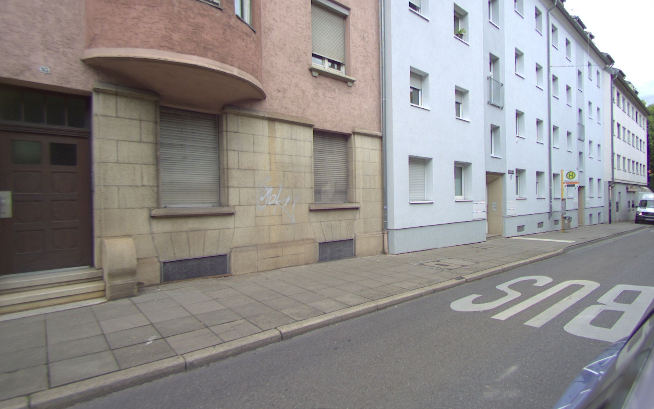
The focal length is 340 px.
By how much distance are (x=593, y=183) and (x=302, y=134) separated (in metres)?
27.8

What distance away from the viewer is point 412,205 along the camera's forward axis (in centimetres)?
1046

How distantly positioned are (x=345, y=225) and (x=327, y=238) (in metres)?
0.72

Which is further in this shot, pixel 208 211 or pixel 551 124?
pixel 551 124

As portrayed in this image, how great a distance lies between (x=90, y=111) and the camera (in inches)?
225

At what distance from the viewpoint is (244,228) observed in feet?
23.6

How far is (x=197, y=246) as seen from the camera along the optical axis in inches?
257

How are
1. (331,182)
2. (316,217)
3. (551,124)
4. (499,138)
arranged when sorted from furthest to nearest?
(551,124)
(499,138)
(331,182)
(316,217)

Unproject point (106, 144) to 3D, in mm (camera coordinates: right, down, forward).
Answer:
(-3571, -893, 5573)

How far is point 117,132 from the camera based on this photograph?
18.7ft

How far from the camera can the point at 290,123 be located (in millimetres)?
7993

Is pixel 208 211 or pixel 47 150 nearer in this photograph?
pixel 47 150

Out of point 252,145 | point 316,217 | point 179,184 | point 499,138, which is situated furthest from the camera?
point 499,138

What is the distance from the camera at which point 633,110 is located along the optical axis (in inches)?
1375

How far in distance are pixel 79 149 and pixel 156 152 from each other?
1.16 m

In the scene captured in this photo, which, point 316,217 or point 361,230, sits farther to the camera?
point 361,230

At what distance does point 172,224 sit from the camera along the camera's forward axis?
625 cm

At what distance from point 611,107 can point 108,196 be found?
3623cm

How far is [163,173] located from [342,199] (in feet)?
15.4

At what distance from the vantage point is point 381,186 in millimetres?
10136

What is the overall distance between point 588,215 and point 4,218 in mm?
30584

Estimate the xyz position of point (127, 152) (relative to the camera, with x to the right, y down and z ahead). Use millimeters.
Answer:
(-3341, -788, 5793)

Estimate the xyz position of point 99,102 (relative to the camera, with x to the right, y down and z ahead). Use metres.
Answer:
(-3.66, -1.54, 5.55)
